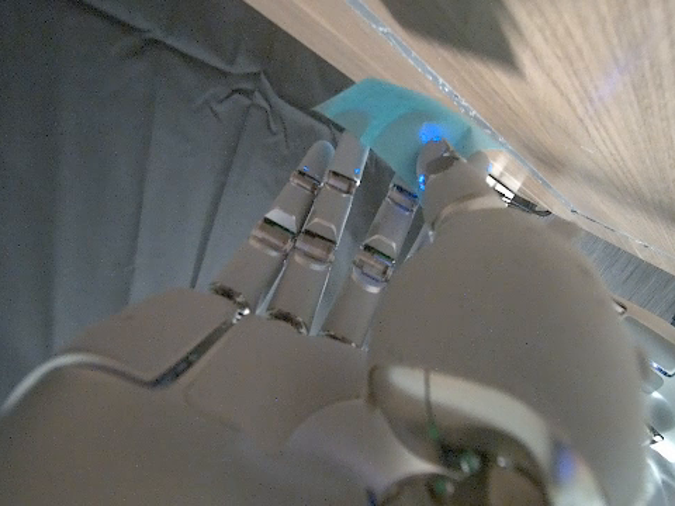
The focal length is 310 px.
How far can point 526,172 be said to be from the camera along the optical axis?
385 mm

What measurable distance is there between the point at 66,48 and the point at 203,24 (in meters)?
0.136

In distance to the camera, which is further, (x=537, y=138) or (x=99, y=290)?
(x=99, y=290)

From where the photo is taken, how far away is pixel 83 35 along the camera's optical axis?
339 mm

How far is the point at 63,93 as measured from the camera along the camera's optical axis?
35.4cm

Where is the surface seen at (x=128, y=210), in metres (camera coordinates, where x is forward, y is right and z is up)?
(0.433, -0.277, 0.052)

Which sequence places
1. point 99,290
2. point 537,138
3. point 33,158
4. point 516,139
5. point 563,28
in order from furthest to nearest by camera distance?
point 99,290 > point 33,158 > point 516,139 > point 537,138 > point 563,28

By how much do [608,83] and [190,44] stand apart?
0.409m

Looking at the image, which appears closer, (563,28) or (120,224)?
(563,28)

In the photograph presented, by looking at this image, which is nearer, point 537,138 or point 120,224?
point 537,138

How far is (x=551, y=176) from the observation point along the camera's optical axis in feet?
1.076

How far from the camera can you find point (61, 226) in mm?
411

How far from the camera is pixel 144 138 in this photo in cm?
40.2

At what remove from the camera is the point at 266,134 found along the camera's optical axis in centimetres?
45.8

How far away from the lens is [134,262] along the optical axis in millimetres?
468

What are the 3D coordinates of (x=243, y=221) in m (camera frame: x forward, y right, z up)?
(0.509, -0.148, 0.046)

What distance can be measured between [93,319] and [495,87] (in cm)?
57.8

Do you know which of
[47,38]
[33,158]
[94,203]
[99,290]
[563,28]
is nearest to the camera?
[563,28]

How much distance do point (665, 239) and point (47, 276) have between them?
723mm

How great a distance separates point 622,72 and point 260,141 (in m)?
0.420

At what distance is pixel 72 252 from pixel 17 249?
51mm

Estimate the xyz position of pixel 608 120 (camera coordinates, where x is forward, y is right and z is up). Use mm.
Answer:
(143, 128, 58)

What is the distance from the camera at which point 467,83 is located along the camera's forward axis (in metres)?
0.207
